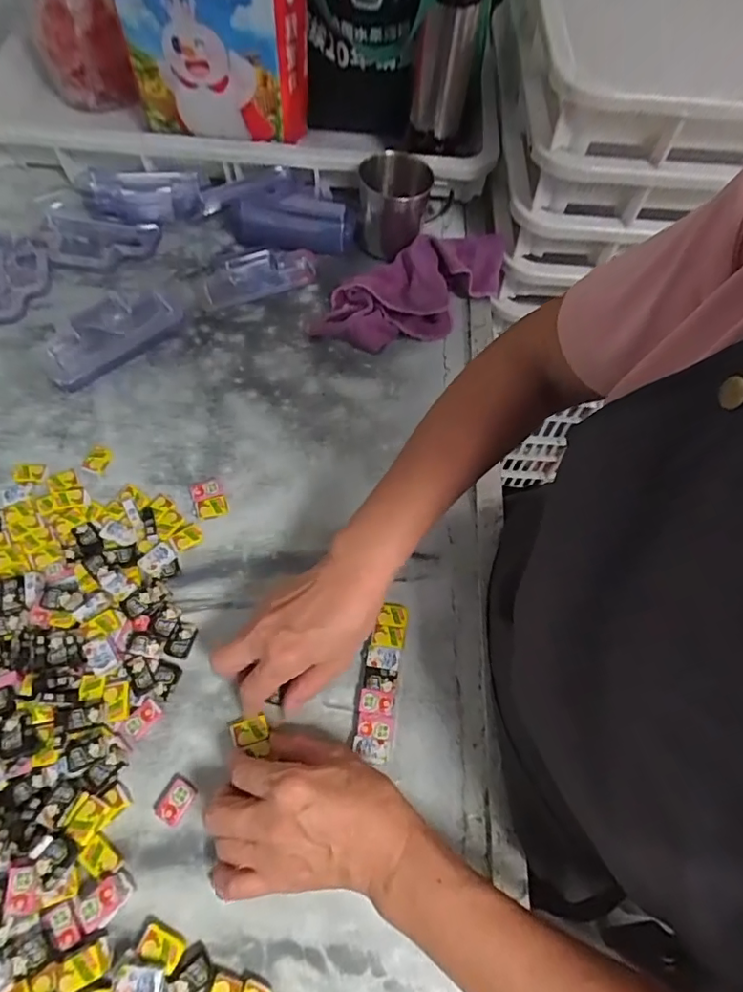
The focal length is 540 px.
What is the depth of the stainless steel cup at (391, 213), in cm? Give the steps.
Edge pixels: (390, 150), (390, 262)
Actual size ≈ 12.7 cm
Apparent size = 262 - 150 = 112 px
Depth = focal length * actual size / apparent size = 540 * 12.7 / 112 = 61.2 cm
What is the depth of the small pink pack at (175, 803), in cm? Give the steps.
Edge pixels: (188, 779), (160, 821)
Actual size ≈ 3.5 cm
Apparent size = sqrt((188 - 160)^2 + (821 - 779)^2) = 50 px
Depth = focal length * actual size / apparent size = 540 * 3.5 / 50 = 37.8 cm
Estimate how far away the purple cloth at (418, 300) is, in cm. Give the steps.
Edge pixels: (324, 338), (493, 234)
Actual size ≈ 21.8 cm
Apparent size = sqrt((493 - 324)^2 + (338 - 234)^2) = 198 px
Depth = focal length * actual size / apparent size = 540 * 21.8 / 198 = 59.5 cm
